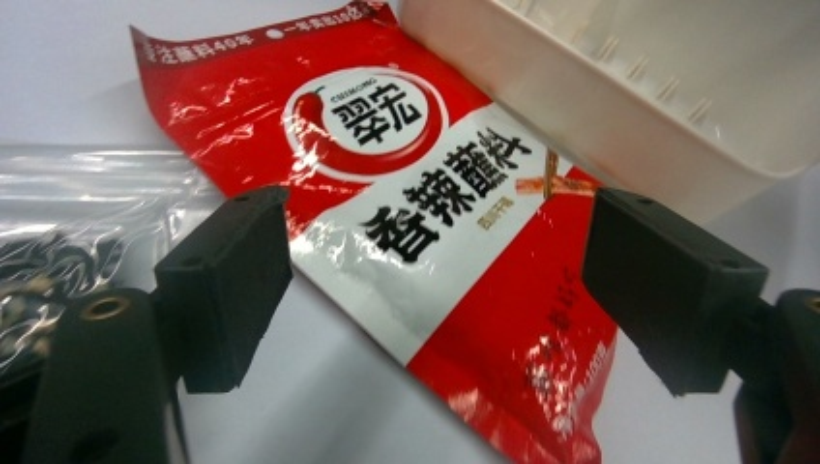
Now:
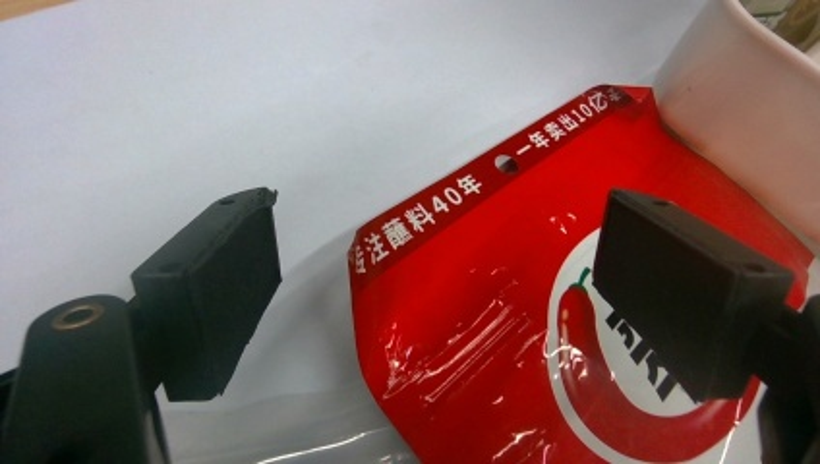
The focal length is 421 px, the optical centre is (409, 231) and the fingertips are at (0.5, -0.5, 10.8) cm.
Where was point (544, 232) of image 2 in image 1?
[295, 68]
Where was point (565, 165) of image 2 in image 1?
[322, 40]
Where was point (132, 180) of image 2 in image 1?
out of view
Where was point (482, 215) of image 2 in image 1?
[252, 55]
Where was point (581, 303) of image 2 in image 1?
[315, 100]
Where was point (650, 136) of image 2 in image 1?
[390, 34]
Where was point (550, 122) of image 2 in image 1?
[314, 19]
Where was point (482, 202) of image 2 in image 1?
[253, 48]
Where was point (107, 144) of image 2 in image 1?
out of view
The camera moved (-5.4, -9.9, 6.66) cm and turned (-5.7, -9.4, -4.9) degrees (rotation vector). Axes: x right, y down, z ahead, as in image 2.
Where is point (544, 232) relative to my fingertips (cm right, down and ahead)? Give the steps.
Match in image 1: (295, 68)
Lens distortion: small
Corrected for the turn = (295, 68) rotated by (5.7, 9.4, 4.9) degrees = (379, 17)
Parallax in y = 17 - 232 = -215 px
Pixels from centre = 17 - 231 = -214 px
Depth = (focal length · move down - pixels from centre · move ahead) / parallax = (421 · (-9.9) - (-214) · 6.66) / (-215) = (-4167.9 - (-1425.24)) / (-215) = -2742.66 / (-215) = 12.8 cm
Right of the camera = (x - centre x) · depth / focal length = (544 - 409) · 12.8 / 421 = 4.1 cm
Down from the camera = (y - centre y) · depth / focal length = (232 - 231) · 12.8 / 421 = 0.0 cm
From the fingertips = (right, down, depth) - fingertips = (4.1, 0.0, 12.8) - (0.5, -0.5, 10.8) = (3.6, 0.5, 2.0) cm
Between the fingers? no
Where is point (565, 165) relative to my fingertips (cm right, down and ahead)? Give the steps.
Match in image 1: (322, 40)
Lens distortion: small
Corrected for the turn = (322, 40) rotated by (5.7, 9.4, 4.9) degrees = (408, -13)
Parallax in y = -13 - 165 = -178 px
Pixels from centre = -13 - 231 = -244 px
Depth = (focal length · move down - pixels from centre · move ahead) / parallax = (421 · (-9.9) - (-244) · 6.66) / (-178) = (-4167.9 - (-1625.04)) / (-178) = -2542.86 / (-178) = 14.3 cm
Right of the camera = (x - centre x) · depth / focal length = (565 - 409) · 14.3 / 421 = 5.3 cm
Down from the camera = (y - centre y) · depth / focal length = (165 - 231) · 14.3 / 421 = -2.2 cm
From the fingertips = (right, down, depth) - fingertips = (5.3, -2.2, 14.3) - (0.5, -0.5, 10.8) = (4.8, -1.7, 3.5) cm
Between the fingers? no
